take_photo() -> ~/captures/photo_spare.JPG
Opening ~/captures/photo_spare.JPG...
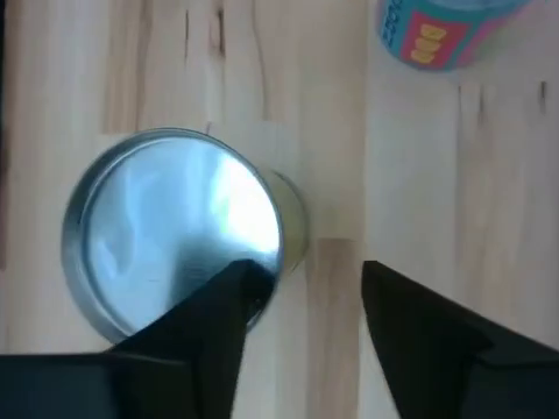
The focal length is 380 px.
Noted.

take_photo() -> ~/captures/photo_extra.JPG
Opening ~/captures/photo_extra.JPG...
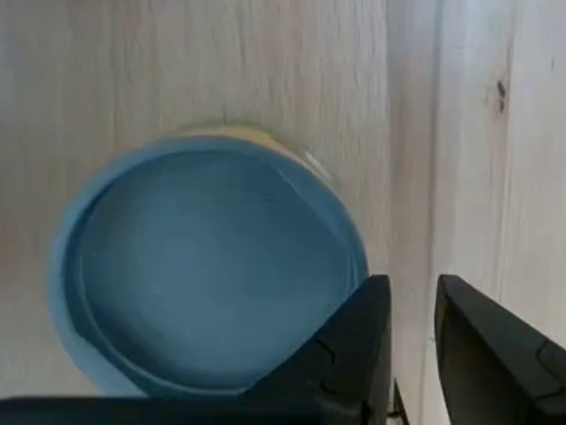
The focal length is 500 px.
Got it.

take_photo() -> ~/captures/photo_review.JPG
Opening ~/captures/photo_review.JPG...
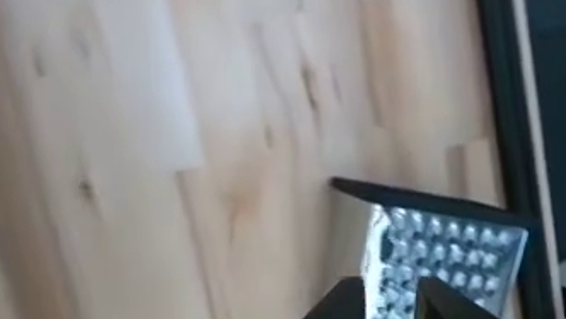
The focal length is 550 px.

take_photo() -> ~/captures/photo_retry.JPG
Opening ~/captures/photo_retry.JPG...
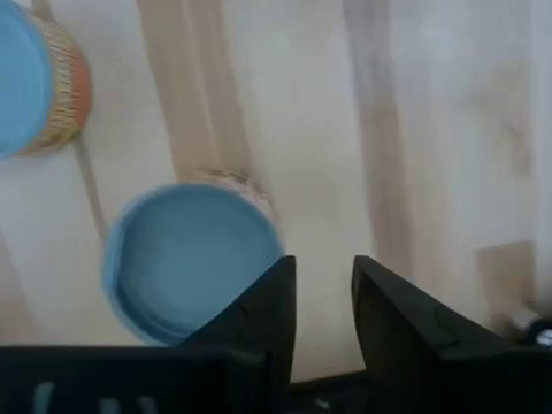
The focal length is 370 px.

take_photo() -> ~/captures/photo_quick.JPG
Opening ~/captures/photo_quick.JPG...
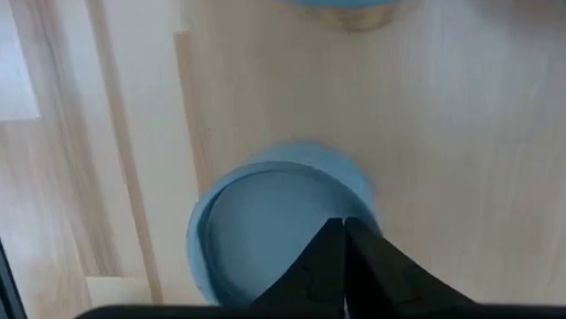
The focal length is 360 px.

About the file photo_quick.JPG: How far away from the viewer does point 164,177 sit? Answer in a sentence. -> Point 164,177 lies at roughly 20.4 cm from the camera.
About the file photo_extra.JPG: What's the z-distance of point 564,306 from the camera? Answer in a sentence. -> The picture puts point 564,306 at a depth of 19.8 cm.
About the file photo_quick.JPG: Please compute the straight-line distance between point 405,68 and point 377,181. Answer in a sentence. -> The vector from point 405,68 to point 377,181 has a length of 5.4 cm.
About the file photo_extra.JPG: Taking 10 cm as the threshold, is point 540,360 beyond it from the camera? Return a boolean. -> false
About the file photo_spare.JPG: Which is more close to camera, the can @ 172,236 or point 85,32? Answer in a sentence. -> Of the can @ 172,236 and point 85,32, the lower depth value goes to the can @ 172,236.
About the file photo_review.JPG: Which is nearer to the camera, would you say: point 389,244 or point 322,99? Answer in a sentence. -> Depth-wise, of point 389,244 and point 322,99, the nearer is point 389,244.
